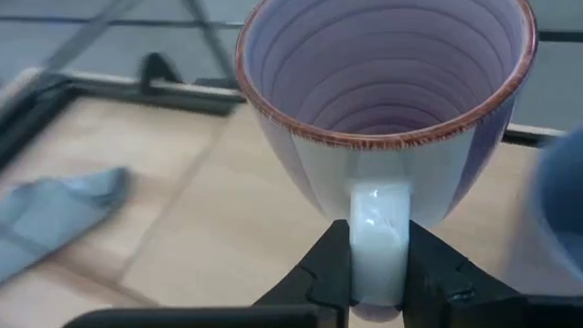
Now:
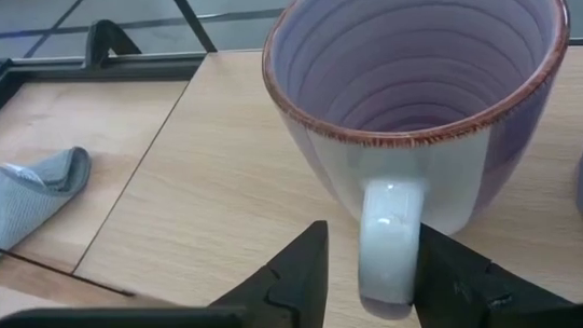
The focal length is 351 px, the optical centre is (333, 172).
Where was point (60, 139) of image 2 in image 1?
[107, 155]
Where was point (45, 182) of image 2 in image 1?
[91, 196]
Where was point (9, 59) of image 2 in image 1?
[70, 76]
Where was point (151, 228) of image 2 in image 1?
[187, 254]
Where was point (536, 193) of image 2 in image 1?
hidden
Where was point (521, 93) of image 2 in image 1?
moved
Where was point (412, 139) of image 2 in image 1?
moved
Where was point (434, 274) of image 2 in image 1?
on the gripper
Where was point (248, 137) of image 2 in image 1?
[273, 186]
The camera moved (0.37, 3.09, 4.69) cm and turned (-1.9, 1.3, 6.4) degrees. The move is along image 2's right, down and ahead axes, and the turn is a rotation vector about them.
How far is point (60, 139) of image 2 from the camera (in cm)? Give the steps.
Same point in image 1: (107, 155)
Lens distortion: small
Without the rotation = (107, 155) rotated by (1.9, -1.3, -6.4) degrees = (94, 169)
Disparity in x = 94 − 60 = 34 px
Pixels from centre = 94 − 333 = -239 px
Depth = (focal length × move right − pixels from centre × move ahead) ÷ disparity = (351 × 0.37 − (-239) × 4.69) ÷ 34 = (129.87 − (-1120.91)) ÷ 34 = 1250.78 ÷ 34 = 36.8 cm
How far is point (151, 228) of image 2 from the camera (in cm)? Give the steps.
Same point in image 1: (187, 254)
Lens distortion: small
Without the rotation = (187, 254) rotated by (1.9, -1.3, -6.4) degrees = (188, 259)
Disparity in x = 188 − 151 = 37 px
Pixels from centre = 188 − 333 = -145 px
Depth = (focal length × move right − pixels from centre × move ahead) ÷ disparity = (351 × 0.37 − (-145) × 4.69) ÷ 37 = (129.87 − (-680.05)) ÷ 37 = 809.92 ÷ 37 = 21.9 cm
